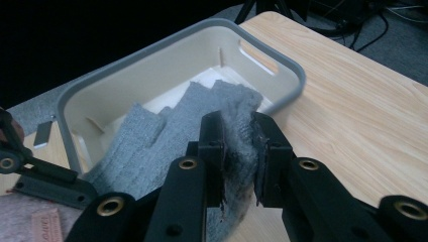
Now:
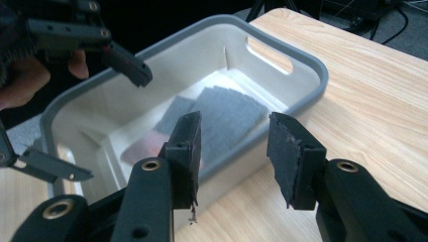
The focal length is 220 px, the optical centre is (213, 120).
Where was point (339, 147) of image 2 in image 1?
[313, 139]
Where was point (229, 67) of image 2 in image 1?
[223, 64]
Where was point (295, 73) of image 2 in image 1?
[279, 74]
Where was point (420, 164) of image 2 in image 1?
[374, 154]
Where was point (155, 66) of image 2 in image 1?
[158, 60]
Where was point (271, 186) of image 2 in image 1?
hidden
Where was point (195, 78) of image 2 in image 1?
[191, 73]
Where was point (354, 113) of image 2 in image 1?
[328, 110]
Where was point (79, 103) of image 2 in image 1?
[87, 92]
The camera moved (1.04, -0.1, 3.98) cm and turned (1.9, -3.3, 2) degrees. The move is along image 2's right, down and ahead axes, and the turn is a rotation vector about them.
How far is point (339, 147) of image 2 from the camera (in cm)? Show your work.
Same point in image 1: (313, 139)
Lens distortion: small
Without the rotation = (313, 139) rotated by (-1.9, 3.3, -2) degrees = (330, 143)
Parallax in x = 330 - 339 = -9 px, too small to triangulate
Depth: about 24.9 cm
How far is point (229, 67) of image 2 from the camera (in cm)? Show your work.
Same point in image 1: (223, 64)
Lens distortion: small
Without the rotation = (223, 64) rotated by (-1.9, 3.3, -2) degrees = (234, 71)
Parallax in x = 234 - 229 = 5 px, too small to triangulate
Depth: about 35.9 cm
